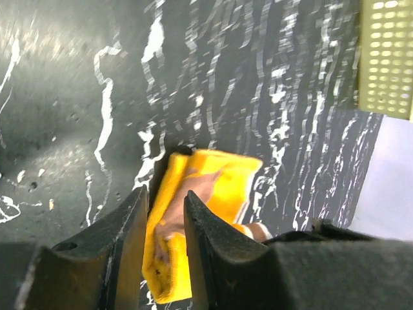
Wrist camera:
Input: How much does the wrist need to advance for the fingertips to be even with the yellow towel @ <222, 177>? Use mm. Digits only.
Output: 75
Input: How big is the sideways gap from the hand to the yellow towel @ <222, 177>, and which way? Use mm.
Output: right by 53
